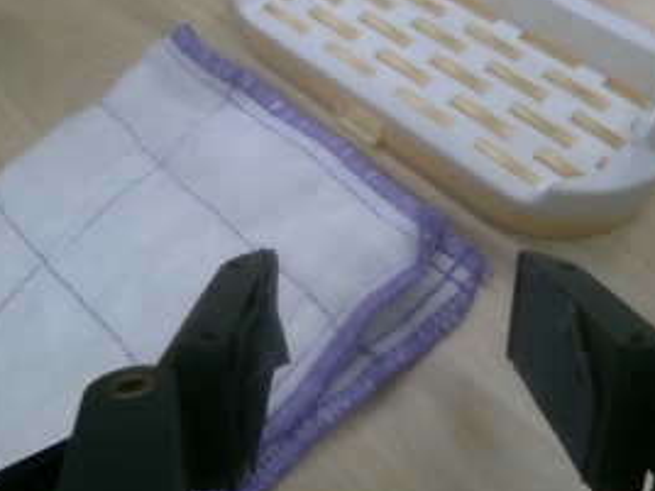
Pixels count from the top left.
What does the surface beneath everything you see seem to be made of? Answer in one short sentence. It seems to be made of light wood or a wood-look material.
Say the depth of the rack at pixel (465, 81). (Unit: cm) Use a full sentence. The picture puts the rack at pixel (465, 81) at a depth of 17 centimeters.
Please report the distance between the lens and the cloth at pixel (133, 243). (Unit: cm) Use a full sentence. The cloth at pixel (133, 243) is at a depth of 16 centimeters.
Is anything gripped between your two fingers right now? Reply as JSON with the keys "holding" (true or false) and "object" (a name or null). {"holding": false, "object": null}
Point (345, 387) — depth, in cm? Use a full sentence. Point (345, 387) appears at a camera distance of 14 centimeters.
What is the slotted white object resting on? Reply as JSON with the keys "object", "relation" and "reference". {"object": "slotted white object", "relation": "on", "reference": "table"}
Point (74, 252) is how far from the cloth at pixel (133, 243), in cm? Use a full sentence. The real-world distance between the cloth at pixel (133, 243) and point (74, 252) is approximately 2 centimeters.
